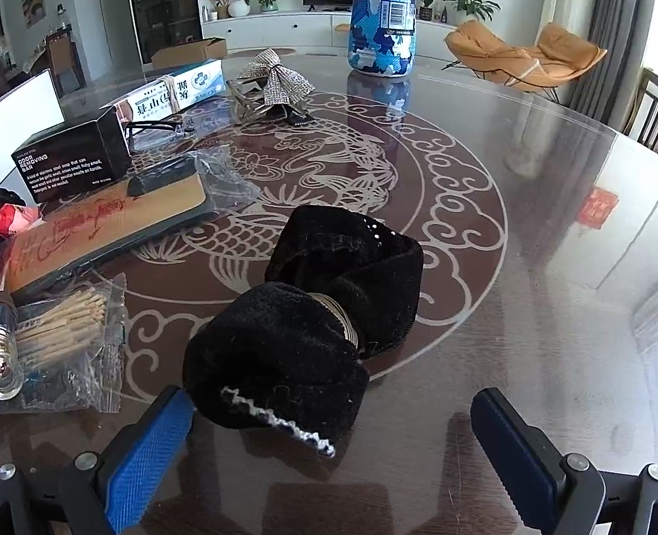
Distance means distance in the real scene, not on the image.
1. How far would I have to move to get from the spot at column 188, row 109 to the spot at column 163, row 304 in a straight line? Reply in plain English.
They're about 0.270 m apart.
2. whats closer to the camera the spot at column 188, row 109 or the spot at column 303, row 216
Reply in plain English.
The spot at column 303, row 216 is in front.
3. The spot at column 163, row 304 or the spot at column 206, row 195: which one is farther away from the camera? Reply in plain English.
The spot at column 206, row 195 is the farther one.
